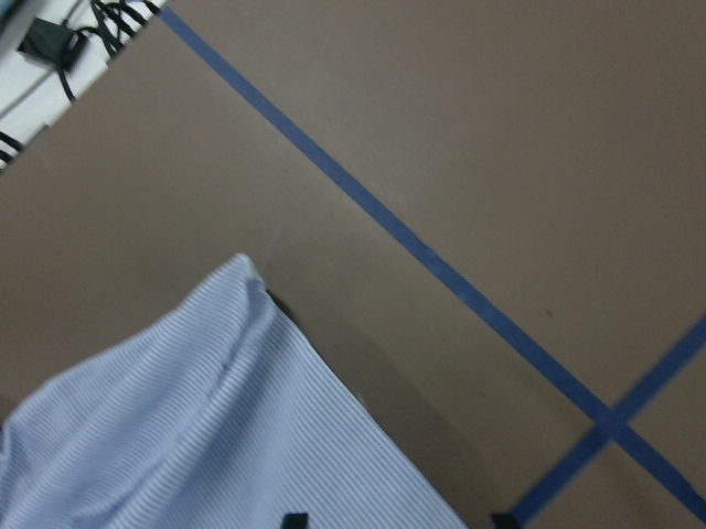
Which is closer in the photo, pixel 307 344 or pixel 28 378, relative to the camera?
pixel 307 344

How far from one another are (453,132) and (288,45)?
0.131 metres

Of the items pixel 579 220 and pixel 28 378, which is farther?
pixel 28 378

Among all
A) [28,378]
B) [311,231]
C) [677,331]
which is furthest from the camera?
[28,378]

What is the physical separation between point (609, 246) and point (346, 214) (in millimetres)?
145

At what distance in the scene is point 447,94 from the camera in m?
0.309

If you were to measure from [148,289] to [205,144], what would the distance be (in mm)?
102

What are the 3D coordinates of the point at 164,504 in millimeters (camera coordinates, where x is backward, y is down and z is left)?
(-280, 133, 104)

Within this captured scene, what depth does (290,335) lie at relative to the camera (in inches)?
11.21

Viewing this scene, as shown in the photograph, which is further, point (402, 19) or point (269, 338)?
point (402, 19)

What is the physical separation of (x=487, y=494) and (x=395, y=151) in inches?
7.67

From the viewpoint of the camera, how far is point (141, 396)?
0.305 meters

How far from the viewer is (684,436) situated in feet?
0.787

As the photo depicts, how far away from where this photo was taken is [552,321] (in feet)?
0.871

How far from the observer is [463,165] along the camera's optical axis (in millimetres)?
296

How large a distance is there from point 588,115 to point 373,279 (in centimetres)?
15.2

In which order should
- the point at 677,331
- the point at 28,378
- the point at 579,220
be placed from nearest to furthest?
1. the point at 677,331
2. the point at 579,220
3. the point at 28,378

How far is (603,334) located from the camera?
0.258 metres

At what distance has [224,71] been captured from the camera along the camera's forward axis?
35.1 cm

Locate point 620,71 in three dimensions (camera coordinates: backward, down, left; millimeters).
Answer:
(-288, -109, -150)

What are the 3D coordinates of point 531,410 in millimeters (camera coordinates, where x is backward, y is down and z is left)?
(-258, 75, -89)

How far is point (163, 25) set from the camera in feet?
1.224

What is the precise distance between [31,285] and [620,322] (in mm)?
366
